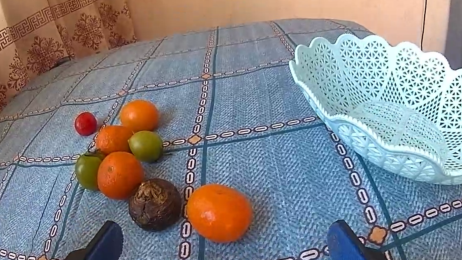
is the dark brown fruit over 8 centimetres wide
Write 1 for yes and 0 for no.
0
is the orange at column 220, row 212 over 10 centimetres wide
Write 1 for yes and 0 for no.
0
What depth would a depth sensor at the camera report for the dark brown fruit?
approx. 16.6 centimetres
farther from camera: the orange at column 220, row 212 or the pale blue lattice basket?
the pale blue lattice basket
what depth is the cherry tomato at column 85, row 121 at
approx. 27.2 centimetres
